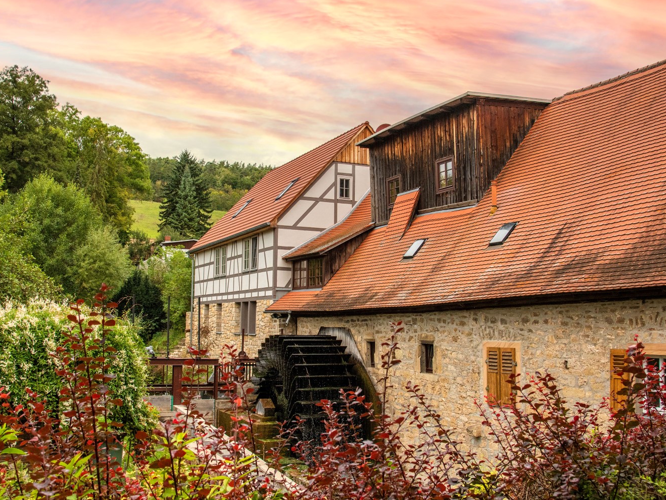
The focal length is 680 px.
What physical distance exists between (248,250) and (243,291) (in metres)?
1.39

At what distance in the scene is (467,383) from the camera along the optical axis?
1113 cm

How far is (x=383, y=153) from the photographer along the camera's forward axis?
56.9ft

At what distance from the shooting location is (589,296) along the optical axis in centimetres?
880

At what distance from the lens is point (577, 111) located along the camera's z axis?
13.8 meters

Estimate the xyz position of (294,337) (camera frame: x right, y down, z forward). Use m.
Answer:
(-0.88, 2.02, 15.63)

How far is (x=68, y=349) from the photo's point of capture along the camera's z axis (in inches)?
143

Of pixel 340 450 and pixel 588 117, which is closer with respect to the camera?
pixel 340 450

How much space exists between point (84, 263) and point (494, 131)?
24.2 metres

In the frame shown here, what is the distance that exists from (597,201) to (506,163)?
12.4 feet

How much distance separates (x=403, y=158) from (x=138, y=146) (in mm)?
34948

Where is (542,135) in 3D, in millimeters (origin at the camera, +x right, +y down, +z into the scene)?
(4271, -2324, 14153)

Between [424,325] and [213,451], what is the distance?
9.15 m

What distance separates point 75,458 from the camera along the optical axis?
342 cm

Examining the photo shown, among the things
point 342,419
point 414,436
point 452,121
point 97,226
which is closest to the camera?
point 342,419

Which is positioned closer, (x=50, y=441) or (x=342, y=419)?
(x=50, y=441)

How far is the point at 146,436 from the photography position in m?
3.02

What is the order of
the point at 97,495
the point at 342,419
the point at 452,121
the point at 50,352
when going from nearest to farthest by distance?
the point at 97,495 < the point at 50,352 < the point at 342,419 < the point at 452,121

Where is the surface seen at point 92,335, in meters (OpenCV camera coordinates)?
(-2.65, 0.94, 7.38)

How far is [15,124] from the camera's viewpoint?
36.6 m

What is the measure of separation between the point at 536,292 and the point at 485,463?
10.4 feet

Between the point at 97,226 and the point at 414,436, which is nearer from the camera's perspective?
the point at 414,436

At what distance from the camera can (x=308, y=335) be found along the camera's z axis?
1602 centimetres
